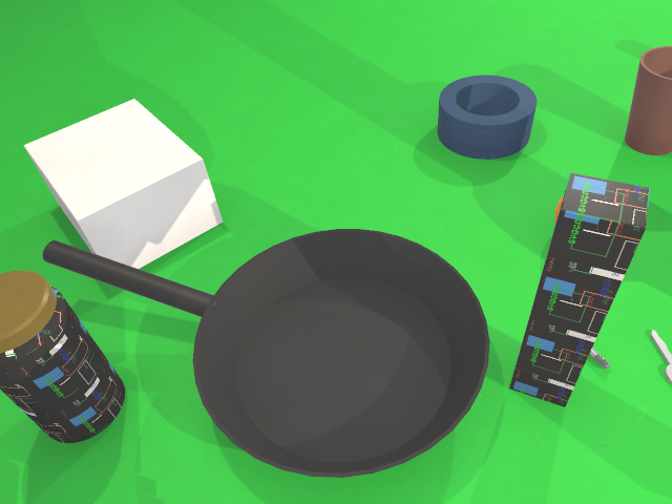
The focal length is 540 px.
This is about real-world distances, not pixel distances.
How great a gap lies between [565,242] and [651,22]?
0.747 meters

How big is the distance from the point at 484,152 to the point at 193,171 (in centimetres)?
33.9

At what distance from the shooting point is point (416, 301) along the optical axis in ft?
1.673

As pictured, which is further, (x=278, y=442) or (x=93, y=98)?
(x=93, y=98)

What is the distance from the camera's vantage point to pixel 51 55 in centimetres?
96.6

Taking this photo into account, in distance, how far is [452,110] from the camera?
64.9 cm

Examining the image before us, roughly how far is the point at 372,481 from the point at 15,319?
0.272m

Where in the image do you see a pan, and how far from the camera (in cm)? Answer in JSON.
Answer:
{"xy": [327, 348], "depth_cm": 48.3}

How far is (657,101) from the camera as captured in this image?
0.584 metres

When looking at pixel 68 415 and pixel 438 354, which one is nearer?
pixel 68 415

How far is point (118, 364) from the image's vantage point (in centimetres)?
49.4

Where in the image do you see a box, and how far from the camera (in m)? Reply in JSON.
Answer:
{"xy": [579, 282], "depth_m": 0.334}

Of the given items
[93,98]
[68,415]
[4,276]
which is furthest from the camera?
[93,98]

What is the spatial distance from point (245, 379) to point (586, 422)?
0.277 meters

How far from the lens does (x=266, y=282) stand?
518mm

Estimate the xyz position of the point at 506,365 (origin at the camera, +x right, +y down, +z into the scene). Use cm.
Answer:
(14.4, 9.7, 46.0)

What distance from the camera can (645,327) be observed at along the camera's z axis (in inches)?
18.69

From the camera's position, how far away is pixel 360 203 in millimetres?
620

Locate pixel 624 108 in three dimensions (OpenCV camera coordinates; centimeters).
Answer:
(37.4, -18.6, 70.5)
